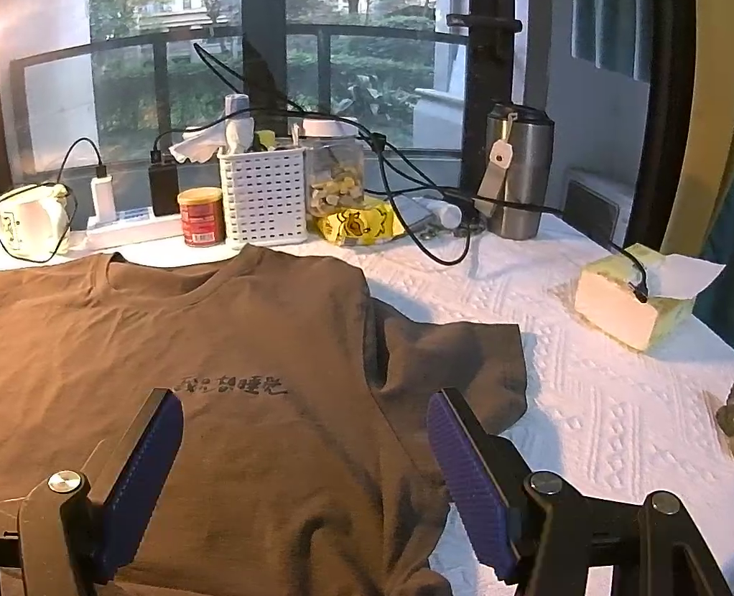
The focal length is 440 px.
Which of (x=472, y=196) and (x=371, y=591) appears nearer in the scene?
(x=371, y=591)

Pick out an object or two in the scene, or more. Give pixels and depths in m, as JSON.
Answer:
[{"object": "tissue box", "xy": [633, 303], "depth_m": 0.324}]

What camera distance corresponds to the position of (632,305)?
327mm

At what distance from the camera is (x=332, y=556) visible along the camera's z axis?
186mm

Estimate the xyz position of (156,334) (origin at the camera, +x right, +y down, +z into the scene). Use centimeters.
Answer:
(-17.2, 3.2, 33.7)

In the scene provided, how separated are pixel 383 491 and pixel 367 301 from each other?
0.526ft

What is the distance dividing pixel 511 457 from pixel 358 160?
1.493 ft

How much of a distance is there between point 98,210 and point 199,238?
0.149m

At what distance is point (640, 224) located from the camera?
903 mm

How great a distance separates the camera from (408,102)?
648 millimetres

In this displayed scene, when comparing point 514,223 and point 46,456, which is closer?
point 46,456

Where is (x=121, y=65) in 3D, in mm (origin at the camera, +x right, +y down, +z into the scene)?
(-348, -340, 508)

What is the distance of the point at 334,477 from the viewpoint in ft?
0.744

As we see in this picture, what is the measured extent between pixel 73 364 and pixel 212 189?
0.298 metres

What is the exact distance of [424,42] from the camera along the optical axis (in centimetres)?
60.4

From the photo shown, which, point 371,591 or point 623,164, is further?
point 623,164

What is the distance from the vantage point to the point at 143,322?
0.350m

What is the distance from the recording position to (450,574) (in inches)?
7.21
